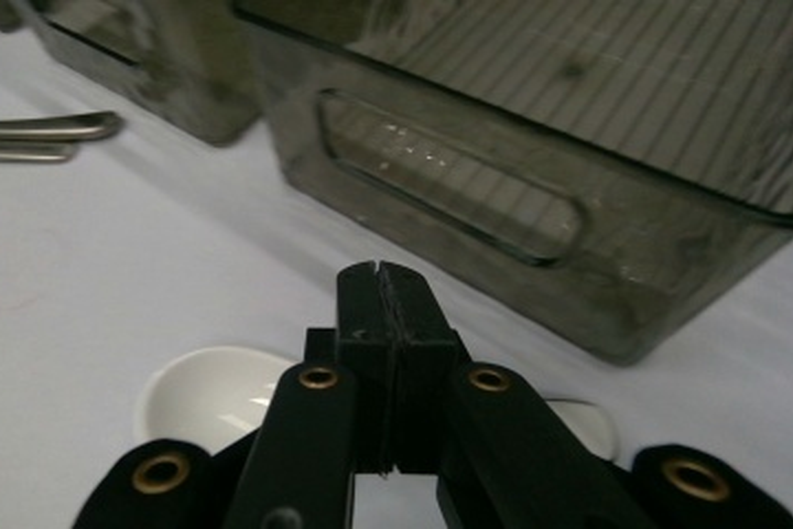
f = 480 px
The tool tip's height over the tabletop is 5.2 centimeters.
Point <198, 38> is 5.0 centimeters above the tabletop.
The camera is 15.1 centimeters above the tabletop.
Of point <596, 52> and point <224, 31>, point <596, 52> is lower.
